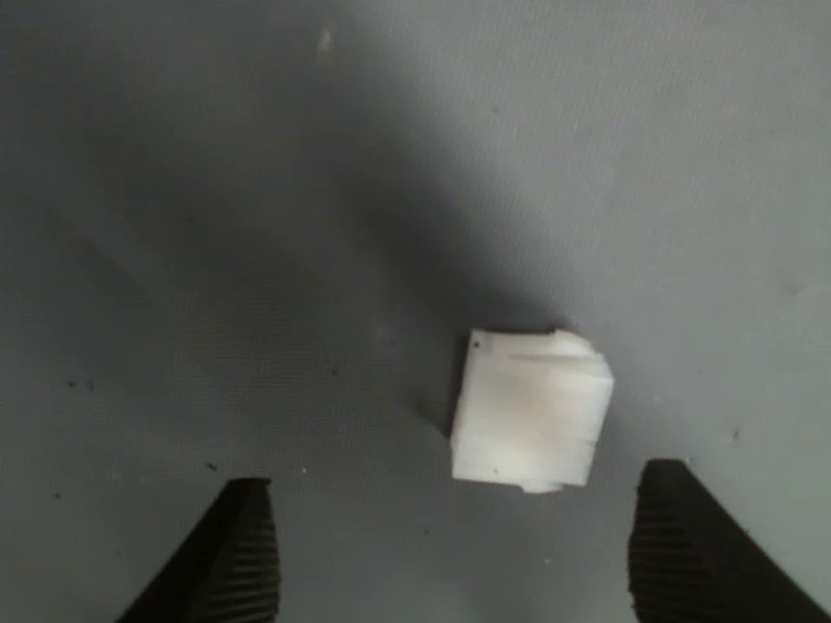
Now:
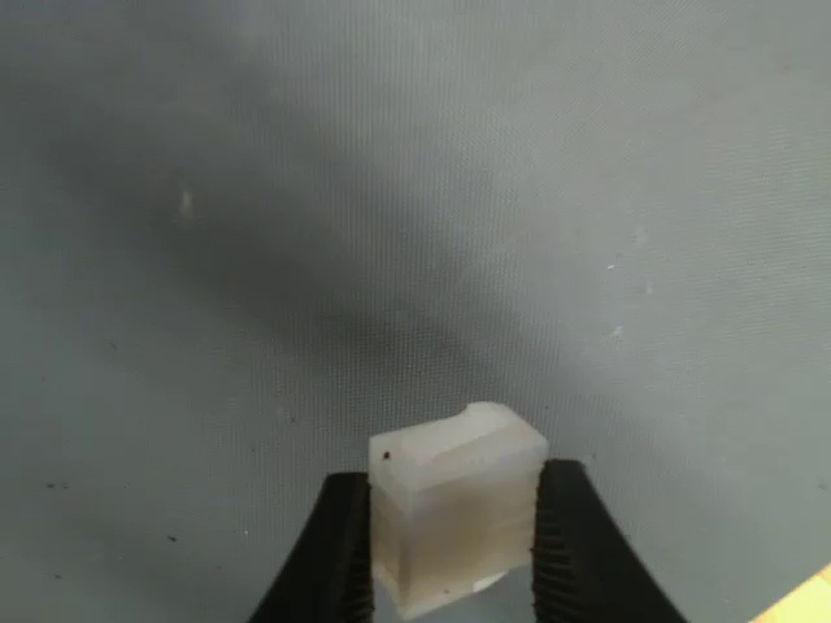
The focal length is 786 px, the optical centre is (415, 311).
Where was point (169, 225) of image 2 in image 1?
[283, 58]
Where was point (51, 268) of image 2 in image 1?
[116, 92]
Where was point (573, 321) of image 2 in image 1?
[754, 260]
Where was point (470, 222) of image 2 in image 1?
[666, 115]
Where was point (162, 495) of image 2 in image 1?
[206, 407]
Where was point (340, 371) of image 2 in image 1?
[457, 284]
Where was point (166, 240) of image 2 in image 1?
[275, 79]
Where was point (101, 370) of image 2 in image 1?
[158, 240]
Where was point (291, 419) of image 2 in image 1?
[383, 336]
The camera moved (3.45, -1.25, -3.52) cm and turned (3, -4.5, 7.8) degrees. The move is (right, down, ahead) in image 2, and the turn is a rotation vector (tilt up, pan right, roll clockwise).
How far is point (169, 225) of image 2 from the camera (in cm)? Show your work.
In image 1: (283, 58)
Lens distortion: small
Without the rotation = (283, 58) rotated by (-3, 4.5, -7.8) degrees = (318, 121)
Parallax in x = 318 - 169 = 149 px
Pixels from centre = 318 - 415 = -97 px
Depth = (focal length * move right - pixels from centre * move ahead) / parallax = (786 * 3.45 - (-97) * (-3.52)) / 149 = (2711.7 - 341.44) / 149 = 2370.26 / 149 = 15.9 cm
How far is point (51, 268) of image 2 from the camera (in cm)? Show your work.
In image 1: (116, 92)
Lens distortion: small
Without the rotation = (116, 92) rotated by (-3, 4.5, -7.8) degrees = (165, 178)
Parallax in x = 165 - 51 = 114 px
Pixels from centre = 165 - 415 = -250 px
Depth = (focal length * move right - pixels from centre * move ahead) / parallax = (786 * 3.45 - (-250) * (-3.52)) / 114 = (2711.7 - 880) / 114 = 1831.7 / 114 = 16.1 cm
